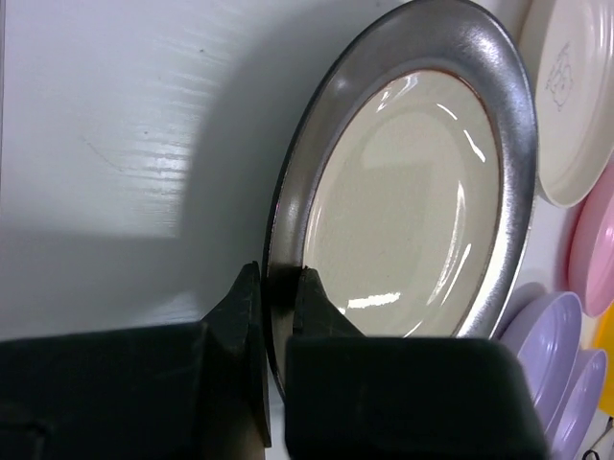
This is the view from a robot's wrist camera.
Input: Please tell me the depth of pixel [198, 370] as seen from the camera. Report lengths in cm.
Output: 3.6 cm
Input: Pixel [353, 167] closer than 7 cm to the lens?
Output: Nope
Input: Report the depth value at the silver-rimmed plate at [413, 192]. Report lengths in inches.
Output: 7.7 in
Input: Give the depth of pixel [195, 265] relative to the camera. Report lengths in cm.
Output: 13.7 cm
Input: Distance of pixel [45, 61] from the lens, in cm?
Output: 9.8 cm
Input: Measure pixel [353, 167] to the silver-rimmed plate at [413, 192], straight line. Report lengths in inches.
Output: 1.8 in
